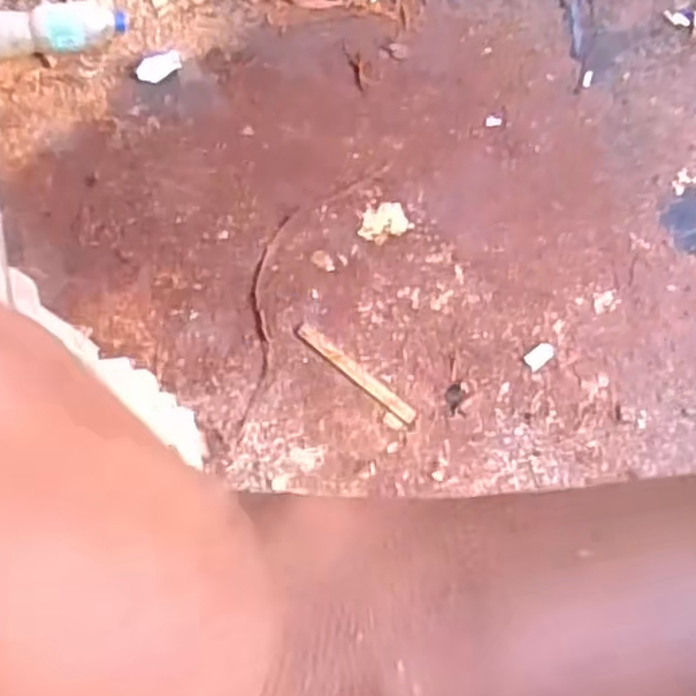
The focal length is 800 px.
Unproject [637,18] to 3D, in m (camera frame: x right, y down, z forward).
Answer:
(0.537, -0.611, 1.500)

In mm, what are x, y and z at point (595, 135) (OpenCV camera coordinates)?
(442, -380, 1437)

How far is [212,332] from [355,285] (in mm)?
253

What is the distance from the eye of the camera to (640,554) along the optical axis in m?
0.165

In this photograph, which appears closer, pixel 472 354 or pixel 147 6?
pixel 472 354

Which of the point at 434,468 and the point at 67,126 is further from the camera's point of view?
the point at 67,126

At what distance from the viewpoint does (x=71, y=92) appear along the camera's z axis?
1458 mm

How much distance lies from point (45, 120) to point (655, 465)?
47.25 inches

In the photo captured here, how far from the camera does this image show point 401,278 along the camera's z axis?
136.2 centimetres

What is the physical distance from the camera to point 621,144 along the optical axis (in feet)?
4.706

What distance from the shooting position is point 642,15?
150.4 cm

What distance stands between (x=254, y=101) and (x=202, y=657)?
56.70 inches

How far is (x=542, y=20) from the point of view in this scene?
1.490 m

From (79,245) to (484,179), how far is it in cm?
70.7

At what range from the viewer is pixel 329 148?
144.1 cm

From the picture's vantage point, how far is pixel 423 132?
4.679ft

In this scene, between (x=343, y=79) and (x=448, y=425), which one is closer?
(x=448, y=425)

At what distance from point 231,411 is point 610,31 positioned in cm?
97.4

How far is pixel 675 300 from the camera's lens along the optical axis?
133.4 cm

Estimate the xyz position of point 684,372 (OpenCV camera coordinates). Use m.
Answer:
(0.552, 0.041, 1.307)

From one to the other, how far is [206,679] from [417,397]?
47.07 inches
